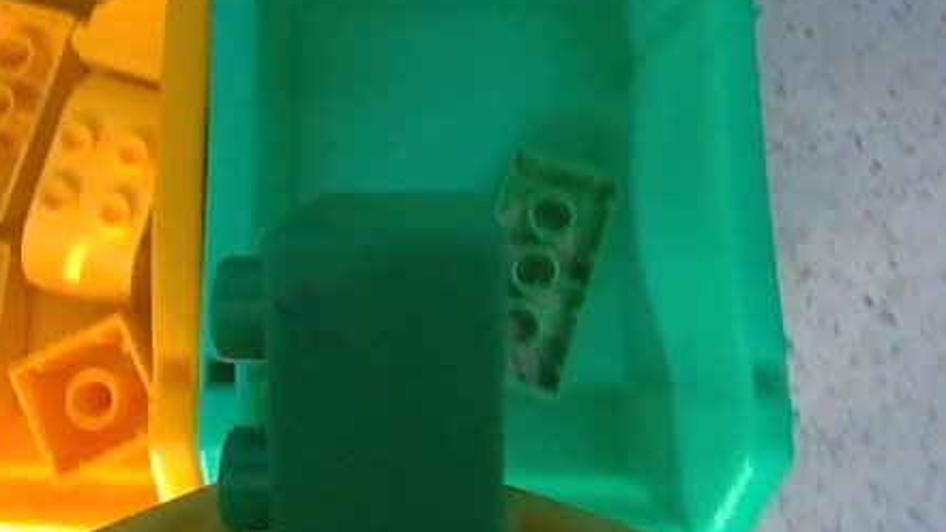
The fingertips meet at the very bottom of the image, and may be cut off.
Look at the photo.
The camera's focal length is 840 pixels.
Query: Estimate the left/right move needed to align the gripper with the green bin @ (676, 125). A rough figure will do. Say it as you would aloud.
Result: eight centimetres right
Query: Tell me whether the hand should shift up or down, as the wrist camera sees it, to point at the dark green lego @ (376, 425).
Result: up
